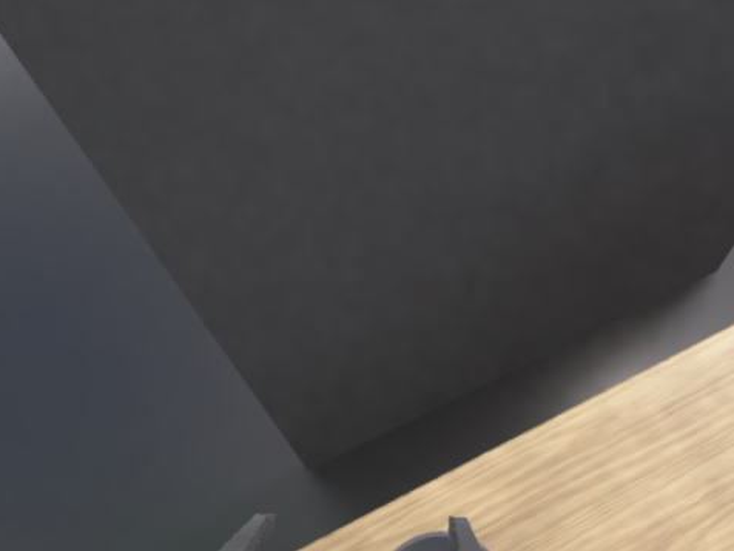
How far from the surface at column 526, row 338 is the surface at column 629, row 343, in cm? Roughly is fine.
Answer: roughly 32 cm
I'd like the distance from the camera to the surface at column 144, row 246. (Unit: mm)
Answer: Estimated at 1672 mm.
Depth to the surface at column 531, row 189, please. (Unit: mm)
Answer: Close to 766 mm.
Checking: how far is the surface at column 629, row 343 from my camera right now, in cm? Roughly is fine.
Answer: Looks like 124 cm.
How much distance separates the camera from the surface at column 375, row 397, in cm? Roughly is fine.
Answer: Around 104 cm.
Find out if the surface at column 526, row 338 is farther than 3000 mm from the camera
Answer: nope
